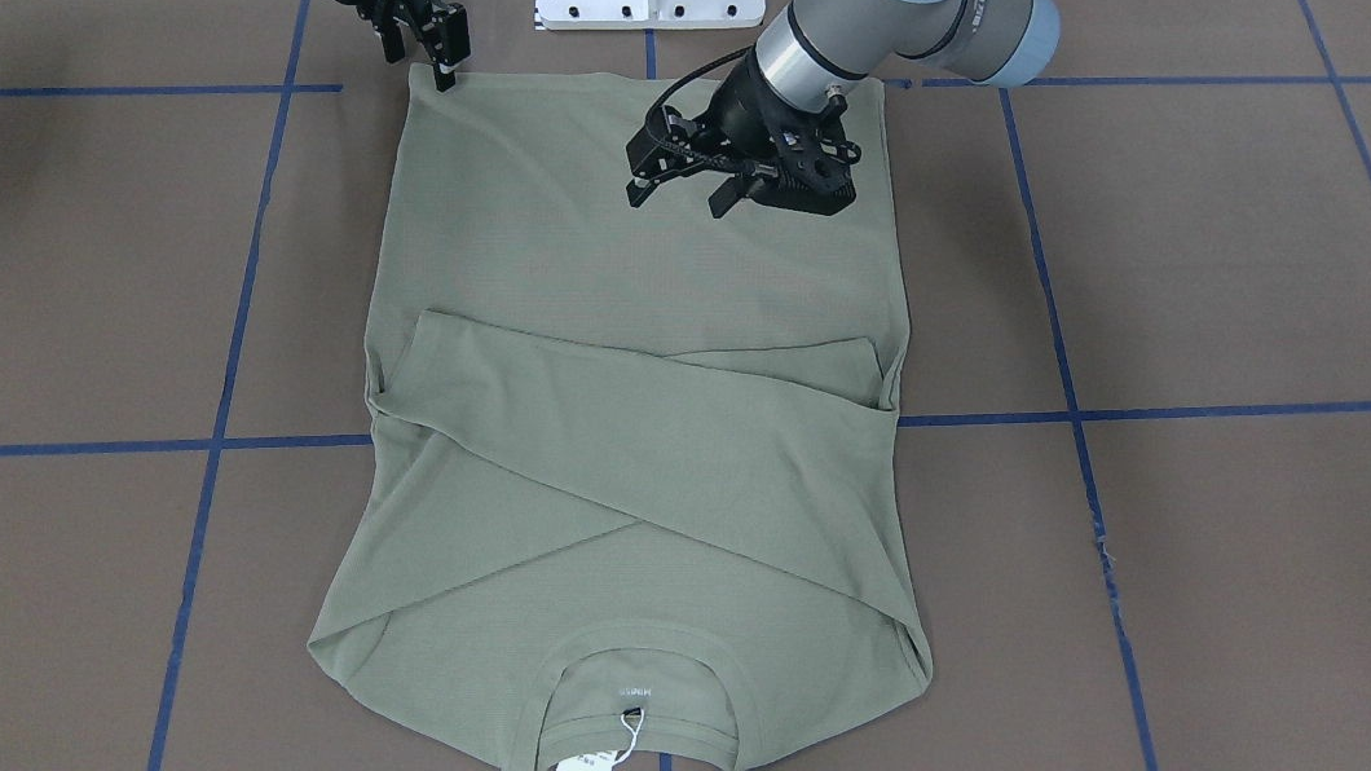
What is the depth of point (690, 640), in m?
0.75
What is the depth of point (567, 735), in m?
0.72
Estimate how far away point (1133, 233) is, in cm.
95.2
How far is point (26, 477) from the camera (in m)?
0.79
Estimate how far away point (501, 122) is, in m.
0.96
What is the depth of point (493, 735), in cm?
72.0
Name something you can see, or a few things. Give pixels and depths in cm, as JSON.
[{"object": "white shirt price tag", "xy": [594, 760], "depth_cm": 71.6}]
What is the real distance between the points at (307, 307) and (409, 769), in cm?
43.3
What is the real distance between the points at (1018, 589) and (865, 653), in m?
0.15
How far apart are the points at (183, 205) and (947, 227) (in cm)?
79.1
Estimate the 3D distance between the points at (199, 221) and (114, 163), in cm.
11.9
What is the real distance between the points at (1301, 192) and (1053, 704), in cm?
62.7
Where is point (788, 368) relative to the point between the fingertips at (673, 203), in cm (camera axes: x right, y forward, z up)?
10.7, 7.2, -14.9
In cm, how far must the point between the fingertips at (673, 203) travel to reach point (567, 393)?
20.5
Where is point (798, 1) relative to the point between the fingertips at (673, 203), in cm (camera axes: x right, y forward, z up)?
9.4, -17.3, 11.7
